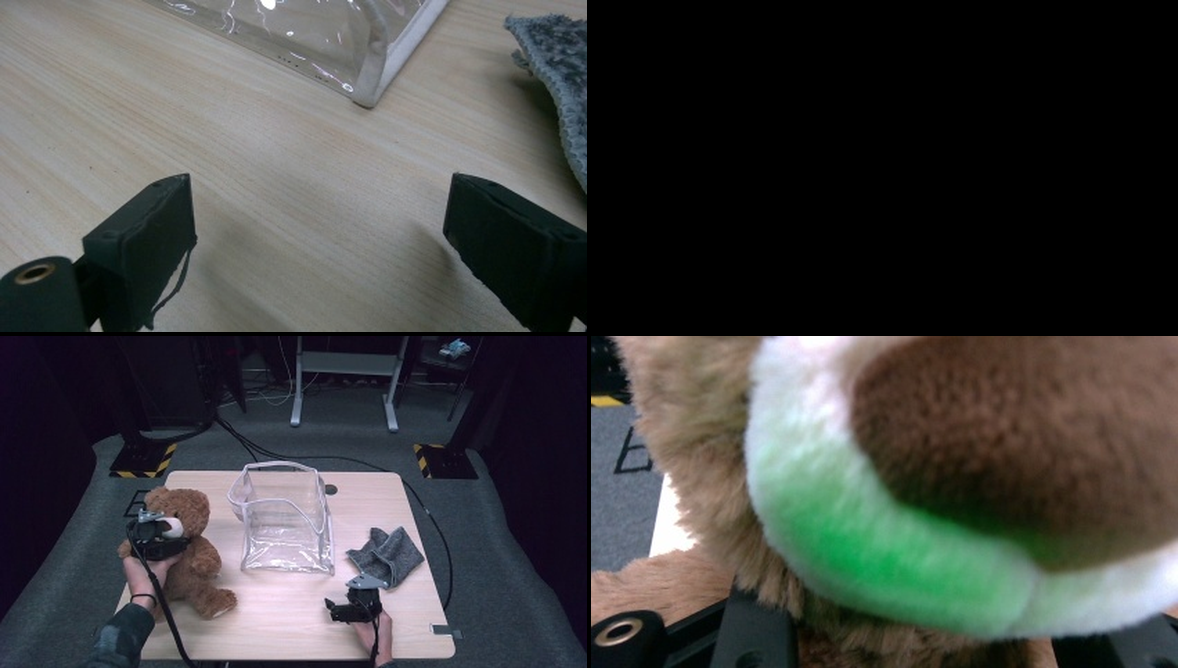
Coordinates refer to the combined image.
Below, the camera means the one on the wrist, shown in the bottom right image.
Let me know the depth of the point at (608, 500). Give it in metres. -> 0.921
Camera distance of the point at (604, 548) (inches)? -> 33.2
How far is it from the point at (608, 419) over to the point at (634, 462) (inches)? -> 9.7
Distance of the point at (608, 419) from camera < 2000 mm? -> yes
